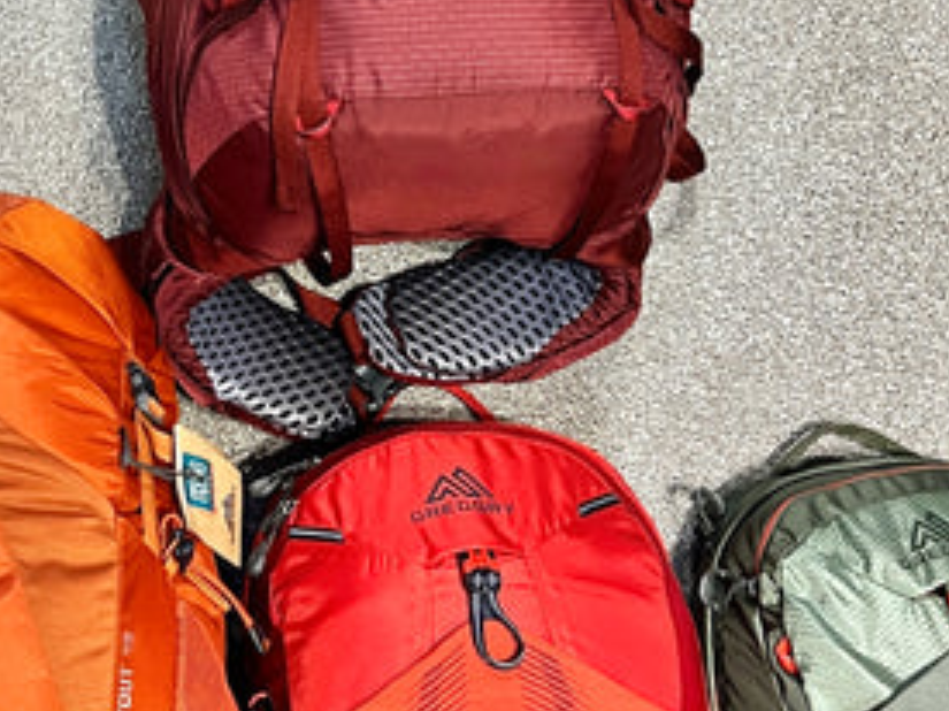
depth check: point (67,705) beyond the paper price tag located at (208,491)? Yes or no?
No
Is the distance from the camera to point (29,564) smaller than the distance from the camera to point (871,281)? Yes or no?
Yes
Is the camera more than 80 centimeters away from point (481,56)? Yes or no?
Yes
How long would a straight line from the paper price tag located at (208,491) to point (67,705) be in cm?
21.4
Could you work out the distance between point (871,281) and point (29,564) in cm?
72.5
